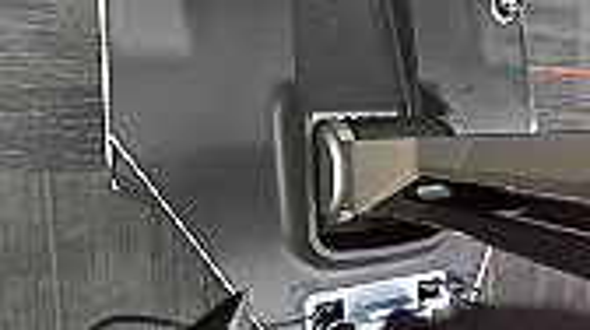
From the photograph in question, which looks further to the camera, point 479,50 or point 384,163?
point 479,50

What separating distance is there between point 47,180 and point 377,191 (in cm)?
64.3

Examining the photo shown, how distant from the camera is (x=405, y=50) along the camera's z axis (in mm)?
486

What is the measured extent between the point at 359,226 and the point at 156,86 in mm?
326

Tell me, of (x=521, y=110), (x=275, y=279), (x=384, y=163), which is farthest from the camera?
(x=521, y=110)

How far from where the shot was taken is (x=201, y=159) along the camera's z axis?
376 mm

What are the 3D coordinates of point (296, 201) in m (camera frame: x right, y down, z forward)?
(0.008, 0.035, 0.391)

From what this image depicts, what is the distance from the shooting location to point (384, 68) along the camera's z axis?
48.7 cm

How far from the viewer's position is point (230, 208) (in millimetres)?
383

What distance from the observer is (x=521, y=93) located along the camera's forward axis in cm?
52.8

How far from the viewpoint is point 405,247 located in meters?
0.420

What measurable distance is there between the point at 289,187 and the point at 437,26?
1.139 ft

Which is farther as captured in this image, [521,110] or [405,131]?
[521,110]

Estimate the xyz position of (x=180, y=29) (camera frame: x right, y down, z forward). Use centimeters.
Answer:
(-13.1, -17.2, 37.5)

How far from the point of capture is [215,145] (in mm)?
381

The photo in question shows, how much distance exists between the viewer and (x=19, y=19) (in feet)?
1.919

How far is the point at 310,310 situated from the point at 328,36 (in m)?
0.387

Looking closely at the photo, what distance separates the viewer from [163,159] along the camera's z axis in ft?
1.199

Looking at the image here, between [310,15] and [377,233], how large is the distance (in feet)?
1.096

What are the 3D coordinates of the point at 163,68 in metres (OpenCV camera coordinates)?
(-0.149, -0.124, 0.368)

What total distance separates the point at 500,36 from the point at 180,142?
535 mm

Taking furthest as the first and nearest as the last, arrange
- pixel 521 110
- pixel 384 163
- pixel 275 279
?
1. pixel 521 110
2. pixel 275 279
3. pixel 384 163
